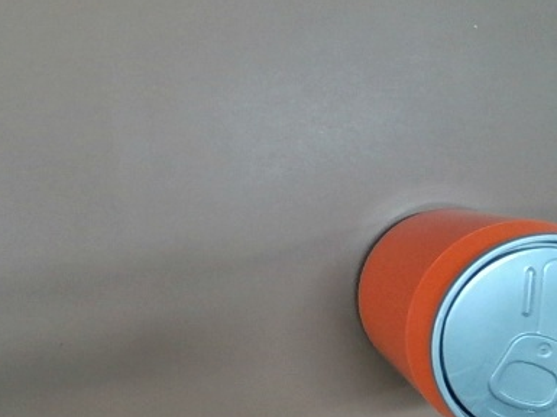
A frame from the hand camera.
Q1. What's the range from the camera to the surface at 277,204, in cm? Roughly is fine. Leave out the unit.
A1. 61

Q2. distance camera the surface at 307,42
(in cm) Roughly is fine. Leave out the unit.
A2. 60

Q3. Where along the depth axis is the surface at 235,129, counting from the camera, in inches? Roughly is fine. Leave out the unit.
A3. 24

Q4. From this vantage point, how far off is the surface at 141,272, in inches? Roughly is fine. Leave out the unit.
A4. 24

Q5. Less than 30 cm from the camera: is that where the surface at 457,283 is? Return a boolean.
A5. false

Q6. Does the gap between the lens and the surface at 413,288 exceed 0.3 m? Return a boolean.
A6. true

